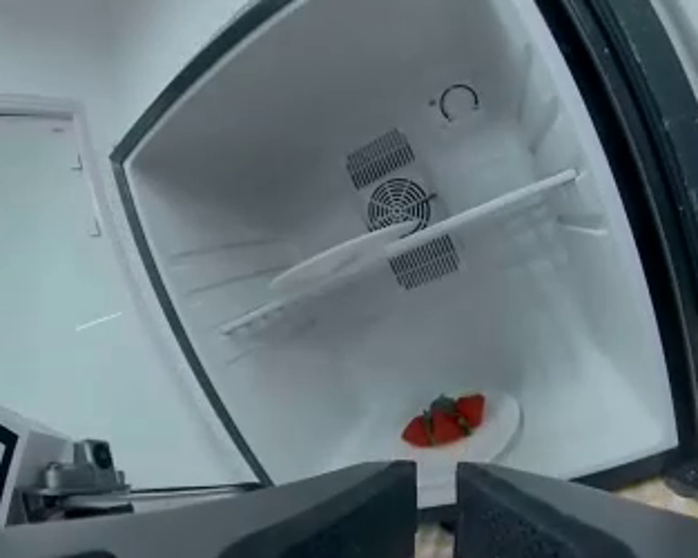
How far does the strawberry plate @ (453,420) lie from the point of view of this shot, in inches? Reply in plain English.
About 12.2 inches.
What is the direct line distance between the surface at (415,14) and the strawberry plate @ (453,420), in inches? Reply in plain English.
About 15.1 inches apart.
Give me the depth of the surface at (415,14). Measure in inches. Reply in plain English.
9.9 inches, roughly.
how far away is the surface at (237,297) from the camera in this shot
Measure in inches. Reply in plain English.
It's about 15.6 inches away.
what depth is the surface at (609,157) at
Measure in inches. Reply in plain English.
Depth: 6.0 inches.
whether the surface at (442,99) is farther from the viewer than the surface at (163,422)
(Y/N)
N
Depth reading at the surface at (400,447), in inches? Reply in plain English.
Maybe 13.4 inches.
